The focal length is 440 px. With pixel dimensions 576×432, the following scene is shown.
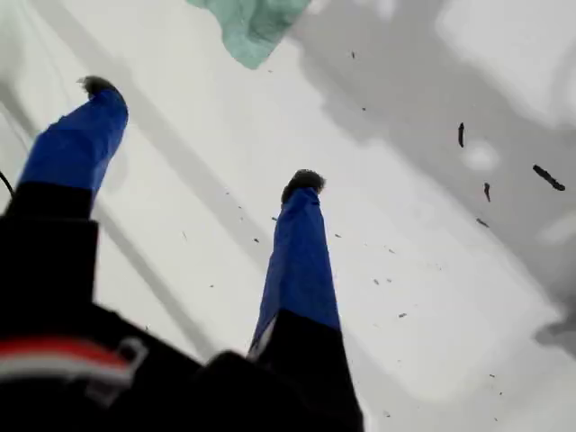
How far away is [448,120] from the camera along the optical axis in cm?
19.9

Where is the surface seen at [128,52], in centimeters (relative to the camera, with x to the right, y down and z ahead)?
(-10.7, -11.2, 30.3)

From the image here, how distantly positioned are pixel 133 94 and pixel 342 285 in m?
0.198

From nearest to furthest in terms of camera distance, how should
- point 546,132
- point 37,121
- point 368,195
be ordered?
point 546,132
point 368,195
point 37,121

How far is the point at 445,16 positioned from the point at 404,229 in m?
0.105

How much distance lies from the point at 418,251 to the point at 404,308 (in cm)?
4.2

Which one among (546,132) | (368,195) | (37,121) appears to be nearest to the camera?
(546,132)

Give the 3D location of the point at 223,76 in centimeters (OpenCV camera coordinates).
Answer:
(-3.7, -8.3, 26.1)

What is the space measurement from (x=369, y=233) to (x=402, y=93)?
81mm

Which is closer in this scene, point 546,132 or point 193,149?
point 546,132

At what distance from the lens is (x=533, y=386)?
23.9 centimetres

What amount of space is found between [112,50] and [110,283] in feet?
0.823

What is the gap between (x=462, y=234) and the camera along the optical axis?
22.0 centimetres

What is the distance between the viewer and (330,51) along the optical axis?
0.214m

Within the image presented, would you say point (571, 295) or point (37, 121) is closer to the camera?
point (571, 295)

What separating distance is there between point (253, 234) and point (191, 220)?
62 millimetres

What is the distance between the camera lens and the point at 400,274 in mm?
252

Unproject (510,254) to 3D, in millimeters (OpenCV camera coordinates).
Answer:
(107, 18, 211)

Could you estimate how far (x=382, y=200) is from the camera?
23.6 centimetres

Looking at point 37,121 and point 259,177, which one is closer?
point 259,177

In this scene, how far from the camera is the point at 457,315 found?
24.4 cm

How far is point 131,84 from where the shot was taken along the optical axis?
0.312 metres

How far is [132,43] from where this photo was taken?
0.973 feet
